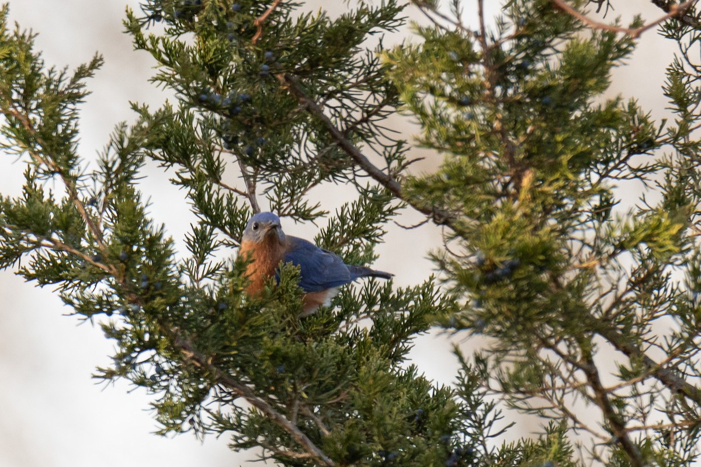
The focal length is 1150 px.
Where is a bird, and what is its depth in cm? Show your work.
Position in the image: (301, 255)
Edge pixels: (241, 240), (389, 278)
Size in the image = sqrt((389 - 241)^2 + (278 - 240)^2) = 153 px
Real size ≈ 12.5 cm
Distance from the camera = focal length * real size / size in the image = 1150 * 12.5 / 153 = 94.0 cm
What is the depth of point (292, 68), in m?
0.72
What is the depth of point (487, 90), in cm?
60.6
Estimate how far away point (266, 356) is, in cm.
66.1
